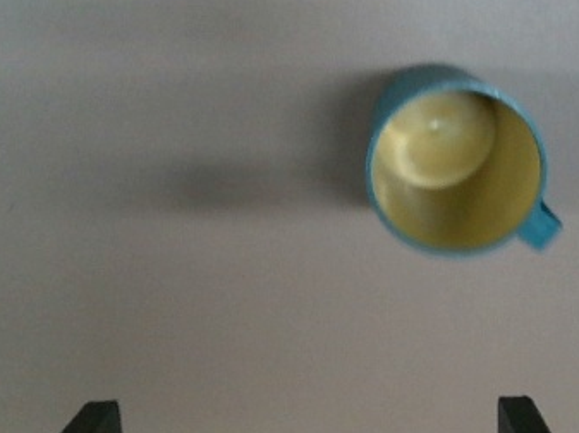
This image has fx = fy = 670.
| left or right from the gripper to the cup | Right |
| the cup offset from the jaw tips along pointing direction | 9.3 inches |
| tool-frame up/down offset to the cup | 1.4 inches up |
